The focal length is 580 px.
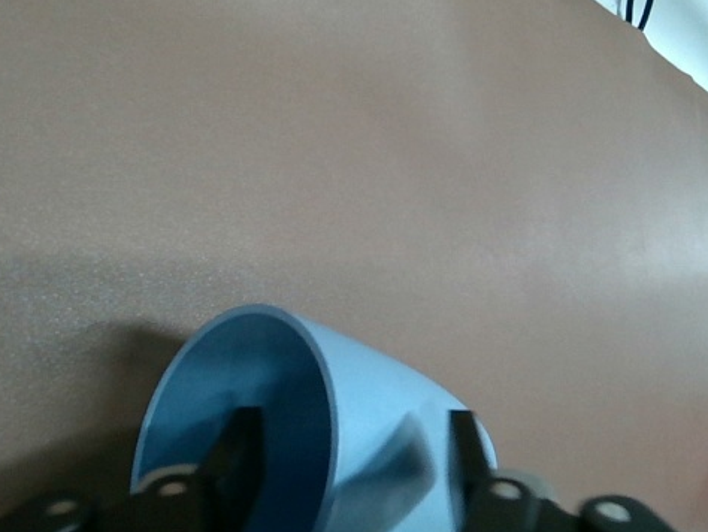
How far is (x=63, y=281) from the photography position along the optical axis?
167 mm

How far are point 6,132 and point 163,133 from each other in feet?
0.148

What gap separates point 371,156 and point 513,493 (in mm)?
175

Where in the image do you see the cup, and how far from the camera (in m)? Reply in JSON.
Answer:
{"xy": [389, 443], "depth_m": 0.138}

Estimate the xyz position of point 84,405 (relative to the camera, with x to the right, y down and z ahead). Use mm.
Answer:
(-76, 39, 169)

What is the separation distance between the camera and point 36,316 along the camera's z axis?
16.2 cm

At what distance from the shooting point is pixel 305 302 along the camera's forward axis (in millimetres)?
227

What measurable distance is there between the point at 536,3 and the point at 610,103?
128 millimetres

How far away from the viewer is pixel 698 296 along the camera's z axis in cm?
60.2

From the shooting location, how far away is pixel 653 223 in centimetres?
52.0

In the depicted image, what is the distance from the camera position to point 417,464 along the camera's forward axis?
0.477ft

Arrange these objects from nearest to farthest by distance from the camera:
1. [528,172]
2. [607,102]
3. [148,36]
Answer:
[148,36] → [528,172] → [607,102]

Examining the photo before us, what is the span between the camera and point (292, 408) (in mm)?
185

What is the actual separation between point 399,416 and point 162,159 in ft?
0.369

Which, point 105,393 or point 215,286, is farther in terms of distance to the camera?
point 215,286

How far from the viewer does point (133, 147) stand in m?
0.184

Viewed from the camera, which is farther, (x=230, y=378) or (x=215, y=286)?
(x=215, y=286)

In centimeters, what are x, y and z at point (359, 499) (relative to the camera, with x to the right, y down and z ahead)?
(0.1, 5.0, 12.6)
